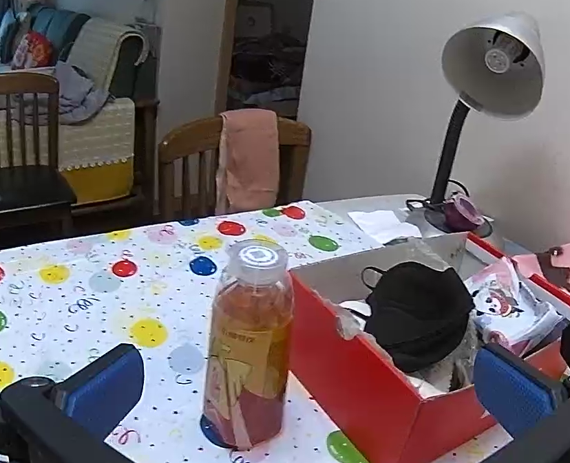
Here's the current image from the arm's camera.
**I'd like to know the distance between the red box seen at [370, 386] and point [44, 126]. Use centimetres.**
The straight-line distance between the red box seen at [370, 386] and point [44, 126] is 168.5 centimeters.

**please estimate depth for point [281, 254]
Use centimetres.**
The camera is separated from point [281, 254] by 37.5 centimeters.

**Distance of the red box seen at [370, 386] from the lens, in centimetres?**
Seen from the camera, the red box seen at [370, 386] lies at a depth of 40.3 centimeters.

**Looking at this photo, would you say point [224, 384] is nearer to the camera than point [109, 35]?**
yes

